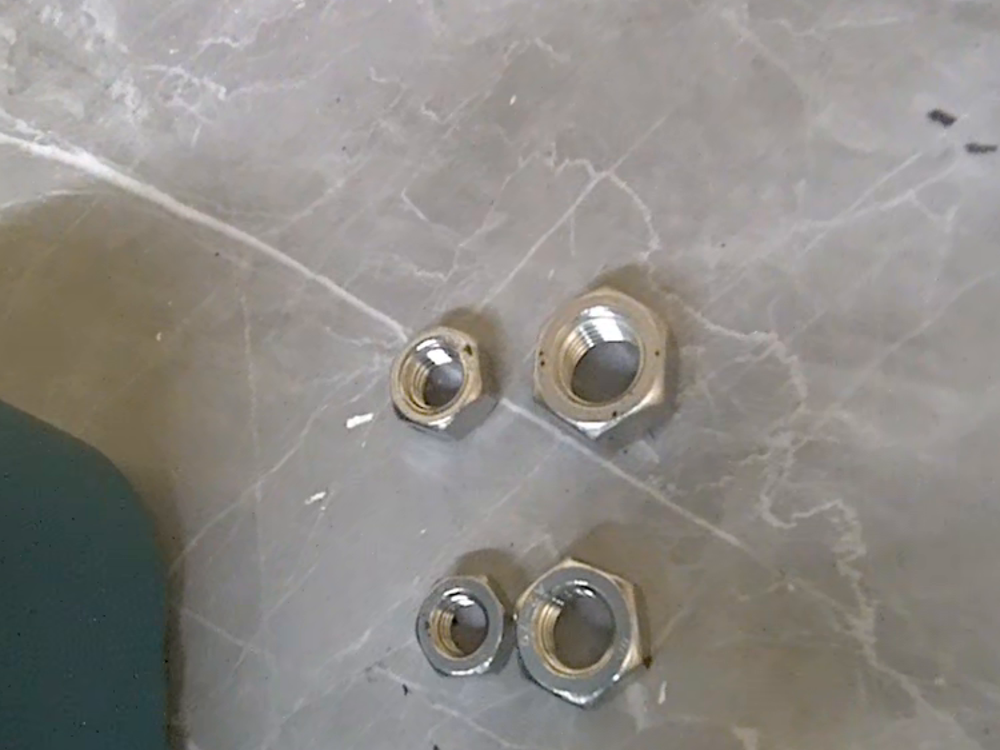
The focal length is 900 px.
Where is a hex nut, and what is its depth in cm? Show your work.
Pixel: (443, 378)
Endpoints: (402, 351), (486, 414)
Apparent size = √((486 - 402)² + (414 - 351)²) = 105 px
True size ≈ 2.1 cm
Depth = focal length × true size / apparent size = 900 × 2.1 / 105 = 18.0 cm
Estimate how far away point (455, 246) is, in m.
0.19
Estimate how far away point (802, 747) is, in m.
0.15
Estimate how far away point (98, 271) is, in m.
0.23
